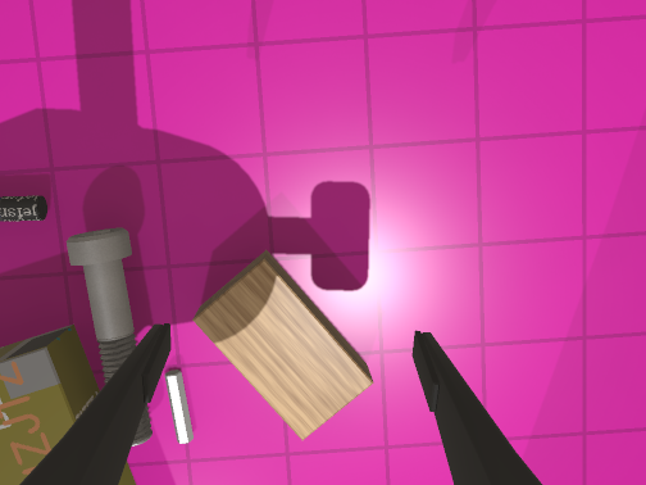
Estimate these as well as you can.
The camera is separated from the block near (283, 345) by 24.4 centimetres.
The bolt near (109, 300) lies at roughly 24.0 centimetres from the camera.
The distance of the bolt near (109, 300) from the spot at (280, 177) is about 8.7 centimetres.
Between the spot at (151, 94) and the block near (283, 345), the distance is 11.9 centimetres.
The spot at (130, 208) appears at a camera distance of 25.4 centimetres.
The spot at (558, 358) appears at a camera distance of 27.5 centimetres.
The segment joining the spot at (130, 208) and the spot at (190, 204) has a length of 2.6 centimetres.
